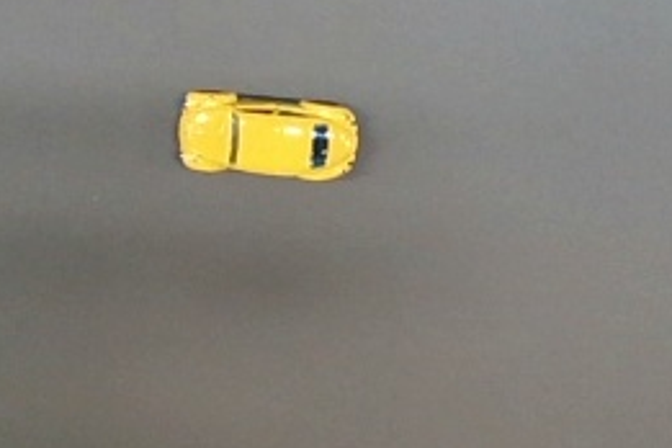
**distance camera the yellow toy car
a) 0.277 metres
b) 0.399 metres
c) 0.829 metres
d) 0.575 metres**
d)

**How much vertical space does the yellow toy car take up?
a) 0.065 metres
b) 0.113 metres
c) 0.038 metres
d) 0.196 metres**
c)

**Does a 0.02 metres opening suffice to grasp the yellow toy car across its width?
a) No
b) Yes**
a)

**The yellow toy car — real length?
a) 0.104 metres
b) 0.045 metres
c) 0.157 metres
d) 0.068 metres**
a)

